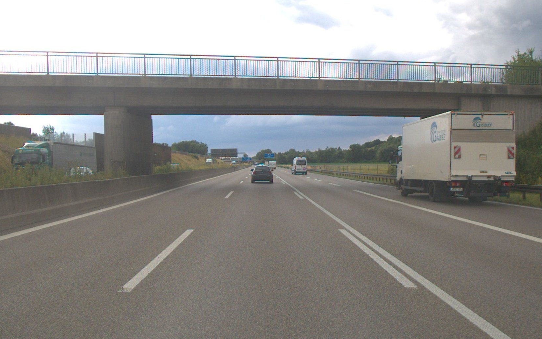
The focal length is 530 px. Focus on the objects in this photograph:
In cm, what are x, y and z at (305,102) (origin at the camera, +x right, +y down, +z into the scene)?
(207, -386, 3214)

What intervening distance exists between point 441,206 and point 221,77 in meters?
15.2

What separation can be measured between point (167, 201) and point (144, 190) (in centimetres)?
481

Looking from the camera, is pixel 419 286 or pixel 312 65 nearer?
pixel 419 286

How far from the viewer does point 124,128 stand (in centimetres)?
2981

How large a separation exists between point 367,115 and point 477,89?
9.49 metres

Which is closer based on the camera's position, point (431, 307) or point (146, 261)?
point (431, 307)

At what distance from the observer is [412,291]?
251 inches

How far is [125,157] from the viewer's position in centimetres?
2651

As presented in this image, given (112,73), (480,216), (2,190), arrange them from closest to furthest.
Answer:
(2,190) < (480,216) < (112,73)

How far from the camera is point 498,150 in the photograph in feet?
63.3

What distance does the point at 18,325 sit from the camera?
16.8 ft

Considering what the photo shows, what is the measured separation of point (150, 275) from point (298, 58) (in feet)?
82.0

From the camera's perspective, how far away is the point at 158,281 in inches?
274

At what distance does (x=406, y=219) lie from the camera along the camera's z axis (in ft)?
49.0

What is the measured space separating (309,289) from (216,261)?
2.30 metres

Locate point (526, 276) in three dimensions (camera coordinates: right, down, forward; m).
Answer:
(3.48, 1.39, 7.22)

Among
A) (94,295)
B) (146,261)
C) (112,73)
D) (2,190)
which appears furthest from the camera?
(112,73)

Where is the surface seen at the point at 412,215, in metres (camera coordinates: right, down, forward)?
(4.29, 1.32, 16.04)

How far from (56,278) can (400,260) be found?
5.08 m

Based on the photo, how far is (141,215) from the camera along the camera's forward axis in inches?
641

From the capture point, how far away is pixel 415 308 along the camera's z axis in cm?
568

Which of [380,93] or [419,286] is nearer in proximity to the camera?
[419,286]
